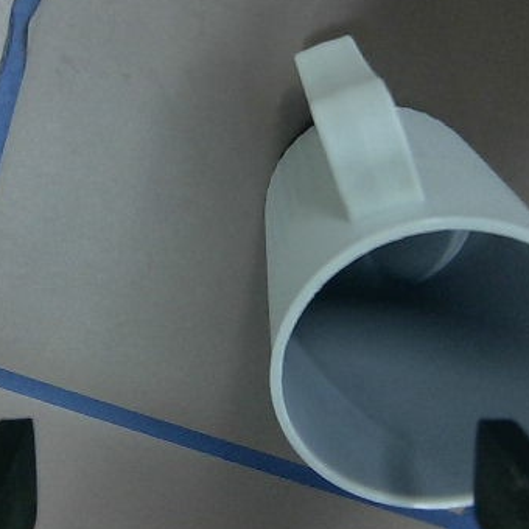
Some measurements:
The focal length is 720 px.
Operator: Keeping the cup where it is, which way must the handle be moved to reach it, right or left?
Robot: right
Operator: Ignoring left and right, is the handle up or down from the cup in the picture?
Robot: up
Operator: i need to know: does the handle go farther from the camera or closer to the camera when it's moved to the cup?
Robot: farther
